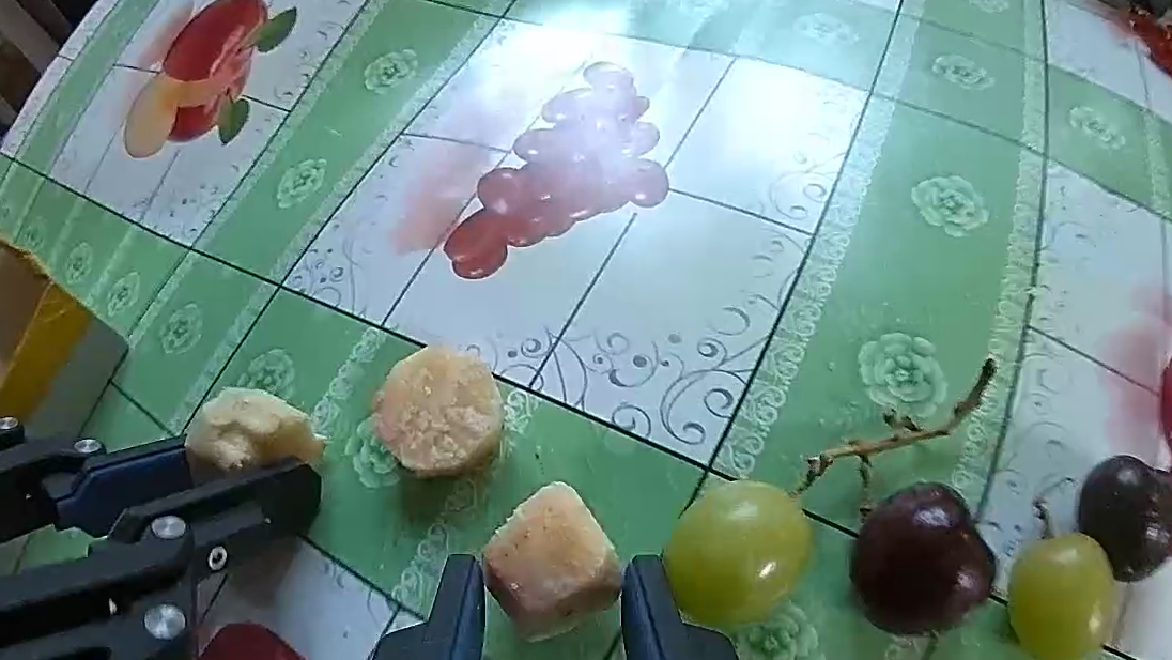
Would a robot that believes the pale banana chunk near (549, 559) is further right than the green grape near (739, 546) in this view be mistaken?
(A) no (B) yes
B
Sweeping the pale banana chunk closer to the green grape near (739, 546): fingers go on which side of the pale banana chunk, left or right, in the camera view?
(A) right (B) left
B
